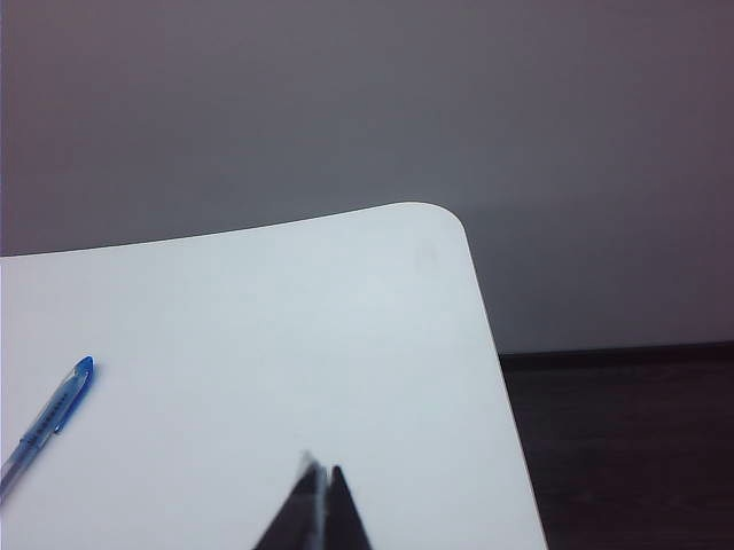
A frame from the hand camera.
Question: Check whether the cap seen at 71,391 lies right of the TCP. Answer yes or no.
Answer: No

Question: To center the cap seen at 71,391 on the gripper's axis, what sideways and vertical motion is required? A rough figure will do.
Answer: Left 8 in, down 6 in

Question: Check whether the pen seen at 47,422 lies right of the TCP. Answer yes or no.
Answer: No

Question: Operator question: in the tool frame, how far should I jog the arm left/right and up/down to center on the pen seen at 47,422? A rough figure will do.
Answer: Left 8 in, down 7 in

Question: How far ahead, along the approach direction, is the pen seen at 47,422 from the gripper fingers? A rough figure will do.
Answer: 6 in

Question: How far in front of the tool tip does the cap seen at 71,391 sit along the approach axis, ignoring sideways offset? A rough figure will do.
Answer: 7 in

